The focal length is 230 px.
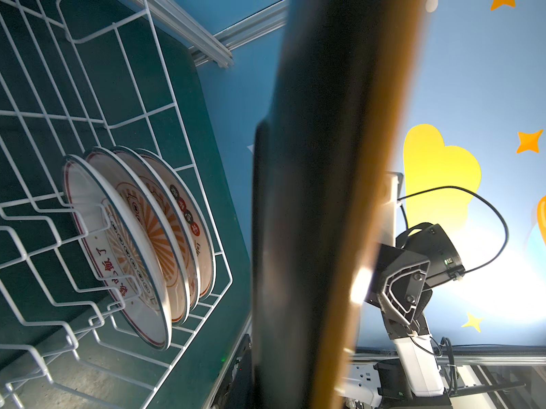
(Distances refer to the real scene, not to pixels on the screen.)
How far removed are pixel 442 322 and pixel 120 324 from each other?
2.946 feet

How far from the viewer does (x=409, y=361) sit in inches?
14.04

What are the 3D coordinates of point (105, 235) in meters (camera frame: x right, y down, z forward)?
(-0.205, 0.036, 0.276)

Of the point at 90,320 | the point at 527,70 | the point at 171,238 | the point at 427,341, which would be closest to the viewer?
the point at 171,238

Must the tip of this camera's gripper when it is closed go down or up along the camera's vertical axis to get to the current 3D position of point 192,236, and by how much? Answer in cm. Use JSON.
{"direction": "up", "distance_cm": 2.8}

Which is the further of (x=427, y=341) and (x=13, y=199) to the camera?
(x=427, y=341)

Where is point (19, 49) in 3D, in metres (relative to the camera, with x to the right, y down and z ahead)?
(-0.277, -0.157, 0.263)

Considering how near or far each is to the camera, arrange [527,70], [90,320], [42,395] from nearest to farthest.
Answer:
[42,395] → [90,320] → [527,70]

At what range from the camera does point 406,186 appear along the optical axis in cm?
67.5

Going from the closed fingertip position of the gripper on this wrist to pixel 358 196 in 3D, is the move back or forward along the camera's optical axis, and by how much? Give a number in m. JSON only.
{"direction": "back", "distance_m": 0.032}

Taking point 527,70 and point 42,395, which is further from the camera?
point 527,70

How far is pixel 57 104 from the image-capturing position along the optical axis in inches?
11.33

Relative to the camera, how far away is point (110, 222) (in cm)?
24.7

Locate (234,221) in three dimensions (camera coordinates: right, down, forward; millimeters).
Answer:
(-122, 54, 722)

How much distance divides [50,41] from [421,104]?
2.420ft

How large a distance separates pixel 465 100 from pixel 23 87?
837 mm

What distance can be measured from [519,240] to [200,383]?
89.0 centimetres

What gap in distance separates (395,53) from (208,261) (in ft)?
0.745

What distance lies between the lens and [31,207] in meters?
0.241

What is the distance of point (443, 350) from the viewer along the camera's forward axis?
0.674 meters

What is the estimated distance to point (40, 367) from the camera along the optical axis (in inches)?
8.54

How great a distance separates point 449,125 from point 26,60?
0.817m

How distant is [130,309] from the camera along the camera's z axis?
0.280 meters

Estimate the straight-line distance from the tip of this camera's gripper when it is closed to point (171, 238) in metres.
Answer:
0.134

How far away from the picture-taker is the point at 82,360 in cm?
25.3

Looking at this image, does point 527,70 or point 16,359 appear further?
point 527,70

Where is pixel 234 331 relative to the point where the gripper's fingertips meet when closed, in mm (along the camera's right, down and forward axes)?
(-101, 265, 505)
